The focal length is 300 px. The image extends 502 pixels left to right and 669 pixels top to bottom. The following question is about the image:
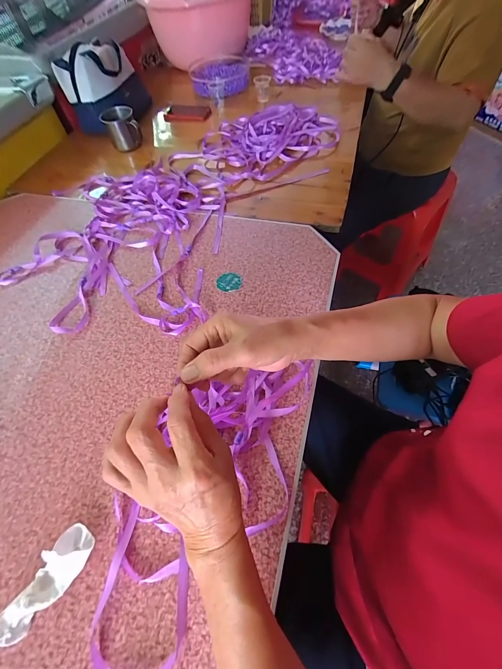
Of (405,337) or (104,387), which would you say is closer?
(405,337)

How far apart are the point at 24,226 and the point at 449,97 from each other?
3.119 feet

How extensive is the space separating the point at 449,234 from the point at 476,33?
37.55 inches

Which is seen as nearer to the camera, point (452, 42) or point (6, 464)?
point (6, 464)

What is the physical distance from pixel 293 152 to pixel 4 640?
90.4 cm

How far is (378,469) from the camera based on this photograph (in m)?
0.39

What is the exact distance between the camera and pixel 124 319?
1.649 ft

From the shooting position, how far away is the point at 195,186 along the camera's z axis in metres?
0.67

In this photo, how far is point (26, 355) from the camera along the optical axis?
47.4cm

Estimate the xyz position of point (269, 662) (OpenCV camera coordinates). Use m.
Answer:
(0.014, 0.246, 0.222)

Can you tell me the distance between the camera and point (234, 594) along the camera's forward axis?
0.771ft

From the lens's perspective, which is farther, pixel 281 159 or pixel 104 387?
pixel 281 159

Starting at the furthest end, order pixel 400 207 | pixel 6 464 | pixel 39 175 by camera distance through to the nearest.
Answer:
pixel 400 207
pixel 39 175
pixel 6 464

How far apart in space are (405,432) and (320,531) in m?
0.65

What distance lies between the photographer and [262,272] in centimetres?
53.1

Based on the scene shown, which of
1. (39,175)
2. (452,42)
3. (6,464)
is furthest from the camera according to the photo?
(39,175)

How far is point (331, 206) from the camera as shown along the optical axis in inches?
23.54

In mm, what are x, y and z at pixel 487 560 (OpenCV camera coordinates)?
(151, 144, 189)

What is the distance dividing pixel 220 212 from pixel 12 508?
0.59 metres

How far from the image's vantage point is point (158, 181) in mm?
687

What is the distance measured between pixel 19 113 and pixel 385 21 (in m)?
1.02

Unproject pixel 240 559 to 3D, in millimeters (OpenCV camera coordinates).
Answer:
(-9, 189, 249)

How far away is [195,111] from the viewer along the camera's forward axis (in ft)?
2.89
